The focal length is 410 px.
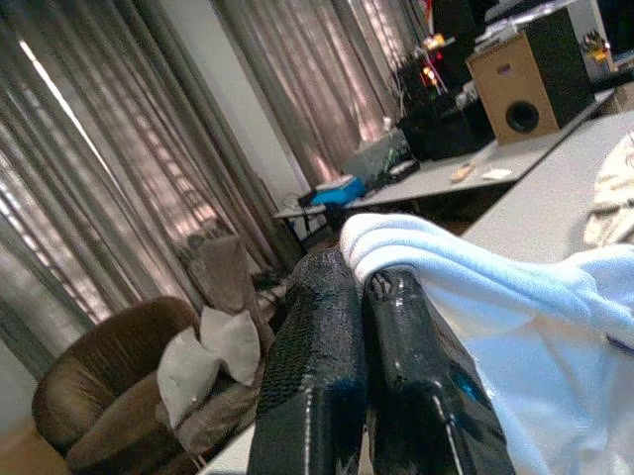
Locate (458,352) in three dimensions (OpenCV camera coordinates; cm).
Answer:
(2.3, 1.9, 6.5)

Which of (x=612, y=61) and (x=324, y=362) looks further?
(x=612, y=61)

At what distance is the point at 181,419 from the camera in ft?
3.972

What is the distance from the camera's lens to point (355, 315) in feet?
0.230

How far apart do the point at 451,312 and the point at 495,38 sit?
4.454ft

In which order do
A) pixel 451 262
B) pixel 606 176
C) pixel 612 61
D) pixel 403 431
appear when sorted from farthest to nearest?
pixel 612 61, pixel 606 176, pixel 451 262, pixel 403 431

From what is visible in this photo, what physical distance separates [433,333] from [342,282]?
0.020m

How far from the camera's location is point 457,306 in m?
0.095

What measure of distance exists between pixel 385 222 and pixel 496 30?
1402 mm

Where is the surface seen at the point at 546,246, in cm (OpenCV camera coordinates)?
(41.5, 1.6, 72.6)

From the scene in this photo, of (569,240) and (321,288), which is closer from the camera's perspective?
(321,288)

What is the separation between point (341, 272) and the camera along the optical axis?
0.080 m

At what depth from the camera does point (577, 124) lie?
45.65 inches

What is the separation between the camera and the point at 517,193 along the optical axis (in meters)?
0.955

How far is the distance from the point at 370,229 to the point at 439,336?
2.9 cm

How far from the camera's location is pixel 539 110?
1188 millimetres

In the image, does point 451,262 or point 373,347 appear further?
point 451,262

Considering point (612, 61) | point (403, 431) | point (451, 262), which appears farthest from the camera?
point (612, 61)

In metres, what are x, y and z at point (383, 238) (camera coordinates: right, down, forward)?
(0.014, 0.000, 0.084)

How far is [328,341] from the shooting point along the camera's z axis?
63mm

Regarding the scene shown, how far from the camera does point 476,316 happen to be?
98 mm
